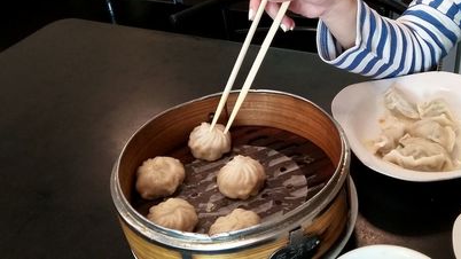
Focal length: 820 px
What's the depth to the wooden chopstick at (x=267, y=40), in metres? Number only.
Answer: 0.781
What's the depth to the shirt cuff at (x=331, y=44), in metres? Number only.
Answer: 0.910
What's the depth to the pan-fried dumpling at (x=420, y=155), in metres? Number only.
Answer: 0.815
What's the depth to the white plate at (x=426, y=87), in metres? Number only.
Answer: 0.910
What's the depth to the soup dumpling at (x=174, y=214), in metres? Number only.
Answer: 0.725
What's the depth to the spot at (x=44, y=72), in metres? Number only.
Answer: 1.043
